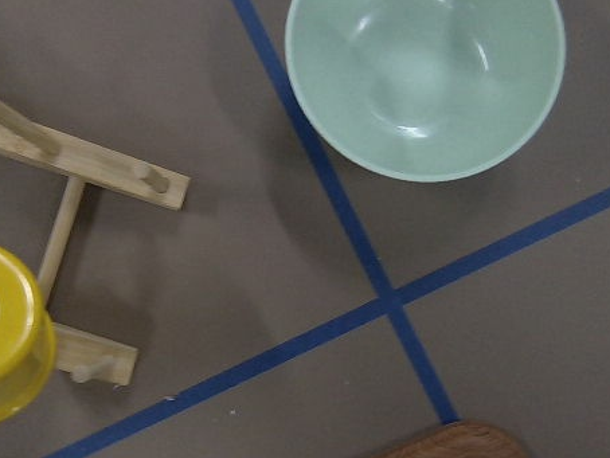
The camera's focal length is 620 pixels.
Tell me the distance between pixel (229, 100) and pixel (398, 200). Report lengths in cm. 11.3 cm.
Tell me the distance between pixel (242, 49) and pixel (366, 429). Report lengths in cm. 22.8 cm.
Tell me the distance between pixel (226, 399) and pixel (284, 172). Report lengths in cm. 13.3 cm.
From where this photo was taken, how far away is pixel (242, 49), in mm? 363 mm.
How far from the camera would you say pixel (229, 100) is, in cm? 36.1 cm.
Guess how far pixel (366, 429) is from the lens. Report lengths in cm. 34.7 cm.
